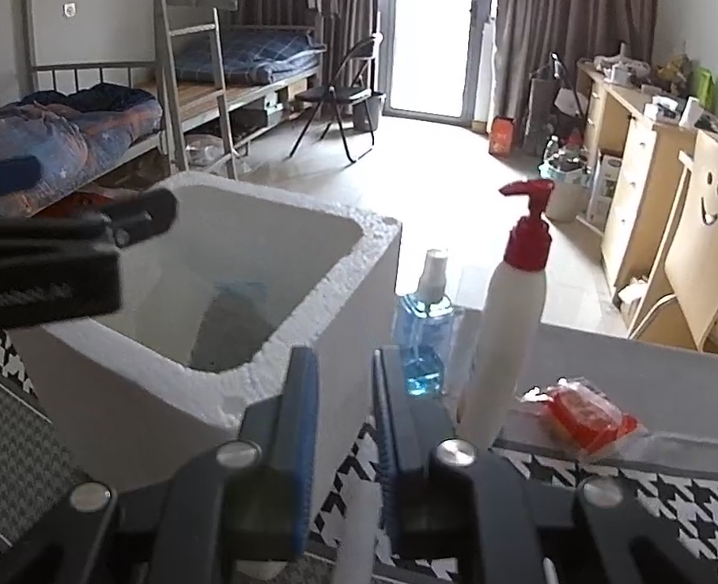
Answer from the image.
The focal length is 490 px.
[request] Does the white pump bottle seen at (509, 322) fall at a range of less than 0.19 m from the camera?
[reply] no
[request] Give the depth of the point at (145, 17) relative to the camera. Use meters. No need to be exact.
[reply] around 2.59 m
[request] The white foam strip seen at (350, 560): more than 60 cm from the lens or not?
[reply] no
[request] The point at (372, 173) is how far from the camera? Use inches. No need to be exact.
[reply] around 105 in
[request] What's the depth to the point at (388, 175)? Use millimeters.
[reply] around 2665 mm
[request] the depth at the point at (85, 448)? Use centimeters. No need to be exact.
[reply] around 24 cm
